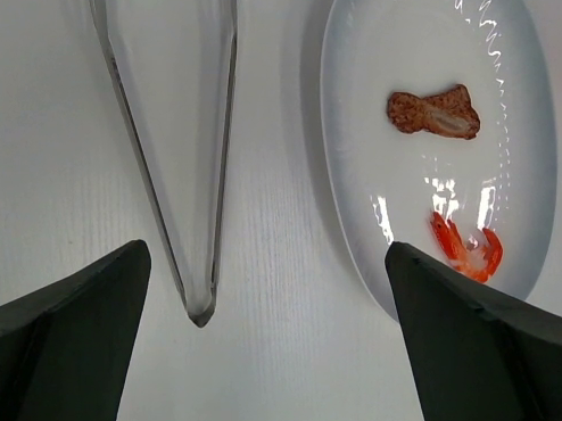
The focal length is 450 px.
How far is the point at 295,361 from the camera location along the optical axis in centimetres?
37.1

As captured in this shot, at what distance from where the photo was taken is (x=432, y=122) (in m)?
0.357

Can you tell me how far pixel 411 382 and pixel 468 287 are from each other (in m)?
0.328

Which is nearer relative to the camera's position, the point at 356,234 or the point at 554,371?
the point at 554,371

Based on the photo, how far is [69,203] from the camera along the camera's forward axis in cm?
32.3

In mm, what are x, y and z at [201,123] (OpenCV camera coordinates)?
(-60, -66, 335)

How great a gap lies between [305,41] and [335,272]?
0.187m

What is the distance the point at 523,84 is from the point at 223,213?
269mm

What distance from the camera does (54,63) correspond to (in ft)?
1.021

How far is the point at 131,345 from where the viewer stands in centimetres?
13.0

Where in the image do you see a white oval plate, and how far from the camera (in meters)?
[366,56], 0.345 meters

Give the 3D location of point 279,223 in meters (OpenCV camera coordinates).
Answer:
(-0.001, 0.010, 0.355)

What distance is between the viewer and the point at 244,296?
1.169 ft

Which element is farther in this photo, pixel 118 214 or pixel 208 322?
pixel 208 322

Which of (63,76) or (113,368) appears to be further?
(63,76)

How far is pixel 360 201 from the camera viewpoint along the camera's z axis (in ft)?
1.156

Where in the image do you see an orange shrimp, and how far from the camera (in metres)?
[465,249], 0.374 metres

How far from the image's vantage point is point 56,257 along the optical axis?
32.6cm
